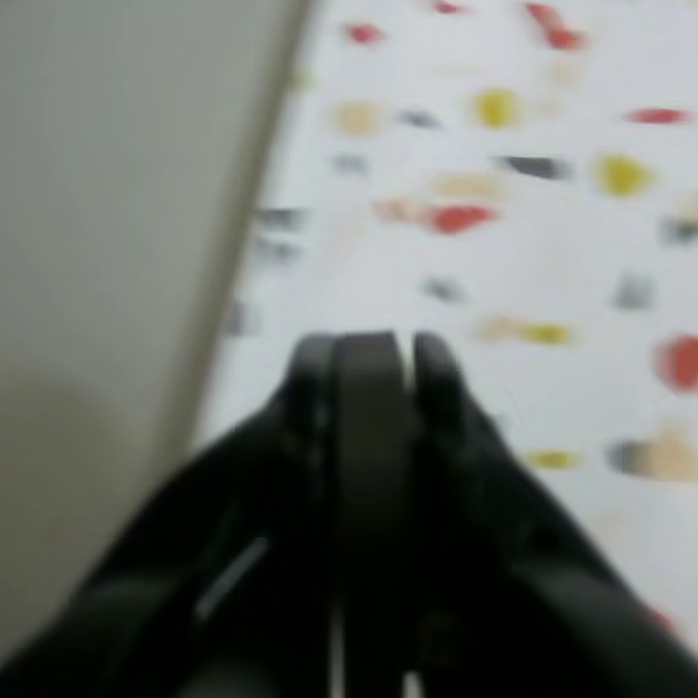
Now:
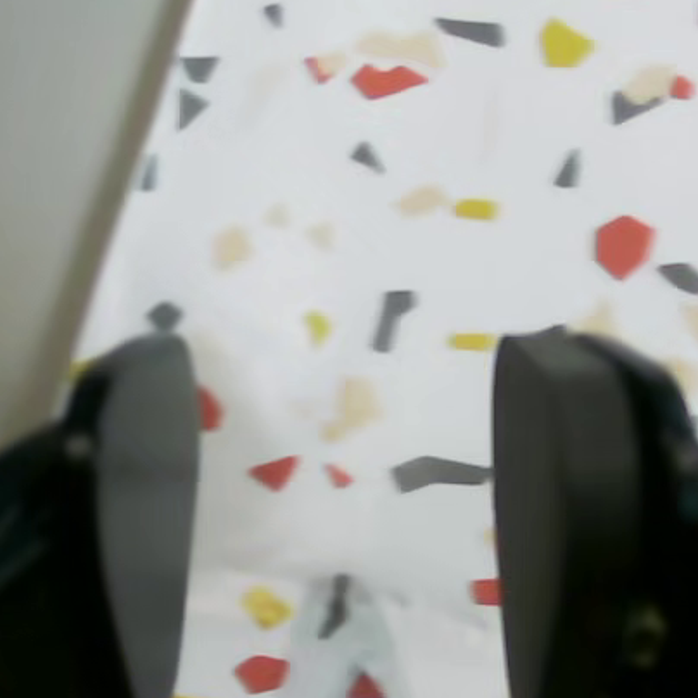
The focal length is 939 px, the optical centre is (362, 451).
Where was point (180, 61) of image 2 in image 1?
[262, 213]
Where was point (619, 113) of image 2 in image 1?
[680, 237]
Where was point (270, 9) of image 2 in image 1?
[346, 160]
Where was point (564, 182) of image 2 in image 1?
[628, 305]
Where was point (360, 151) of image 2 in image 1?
[436, 286]
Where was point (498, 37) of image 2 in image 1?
[562, 171]
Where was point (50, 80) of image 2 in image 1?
[145, 229]
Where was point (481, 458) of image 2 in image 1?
hidden
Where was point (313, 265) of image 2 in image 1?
hidden
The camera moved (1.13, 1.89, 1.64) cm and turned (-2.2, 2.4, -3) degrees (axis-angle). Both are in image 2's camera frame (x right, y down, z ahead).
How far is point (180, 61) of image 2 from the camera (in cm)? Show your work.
Same point in image 1: (262, 213)
Lens distortion: small
Without the rotation = (262, 213) rotated by (2.2, -2.4, 3) degrees = (235, 167)
Disparity in y = 167 - 61 = 106 px
Pixels from centre = 167 - 451 = -284 px
Depth = (focal length * move down - pixels from centre * move ahead) / disparity = (939 * 1.89 - (-284) * 1.64) / 106 = (1774.71 - (-465.76)) / 106 = 2240.47 / 106 = 21.1 cm
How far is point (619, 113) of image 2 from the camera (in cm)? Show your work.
Same point in image 1: (680, 237)
Lens distortion: small
Without the rotation = (680, 237) rotated by (2.2, -2.4, 3) degrees = (651, 218)
Disparity in y = 218 - 113 = 105 px
Pixels from centre = 218 - 451 = -233 px
Depth = (focal length * move down - pixels from centre * move ahead) / disparity = (939 * 1.89 - (-233) * 1.64) / 105 = (1774.71 - (-382.12)) / 105 = 2156.83 / 105 = 20.5 cm
